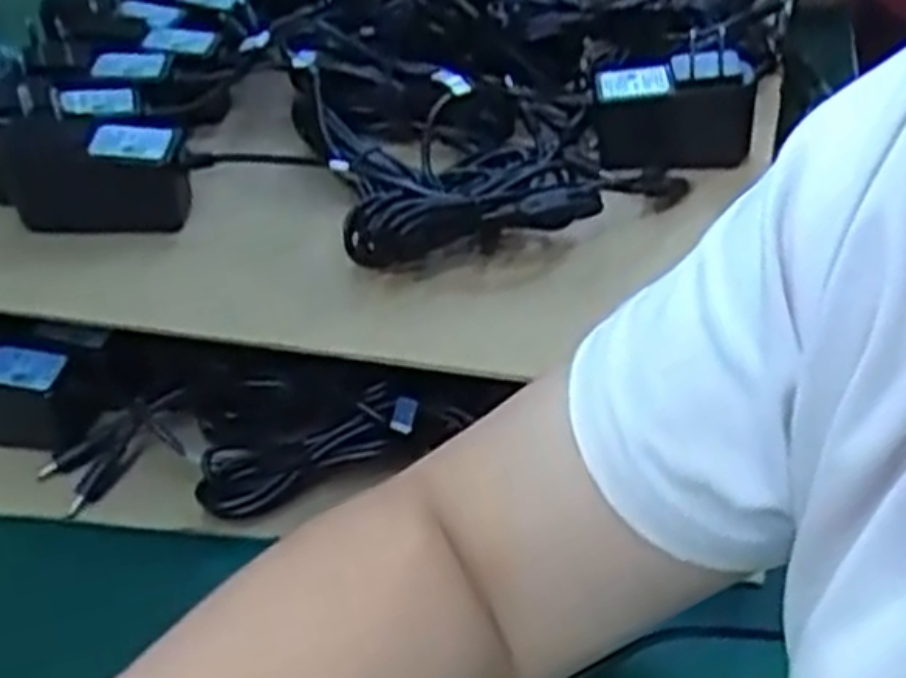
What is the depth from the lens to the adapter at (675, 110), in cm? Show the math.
Edges: (593, 109), (754, 109)
Real span across the view ≈ 7.4 cm
Span in pixels = 754 - 593 = 161 px
Focal length ≈ 1100 px
Depth = focal length · real span / span in pixels = 1100 · 7.4 / 161 = 50.6 cm
